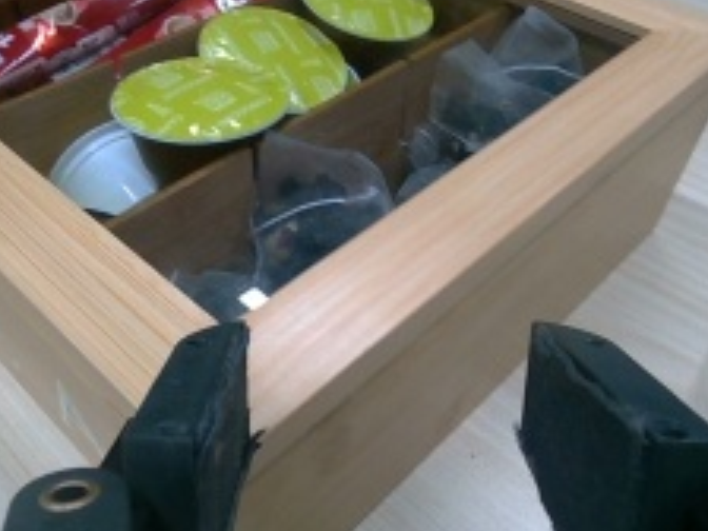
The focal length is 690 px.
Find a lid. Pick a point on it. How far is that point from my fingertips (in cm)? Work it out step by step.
Where the fingertips would meet: pixel (381, 380), depth ≈ 11.2 cm
Lid: pixel (197, 99), depth ≈ 19.9 cm
Ahead = object depth - fingertip depth = 19.9 - 11.2 = 8.7 cm
Right of the fingertips ≈ -4.6 cm
Down from the fingertips ≈ -7.5 cm
Straight-line distance = sqrt(ahead^2 + right^2 + down^2) = sqrt(8.7^2 + (-4.6)^2 + (-7.5)^2) = 12.4 cm
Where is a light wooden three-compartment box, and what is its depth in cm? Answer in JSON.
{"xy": [390, 336], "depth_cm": 13.9}
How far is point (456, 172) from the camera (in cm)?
17.1
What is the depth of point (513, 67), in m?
0.240
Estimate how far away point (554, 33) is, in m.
0.239
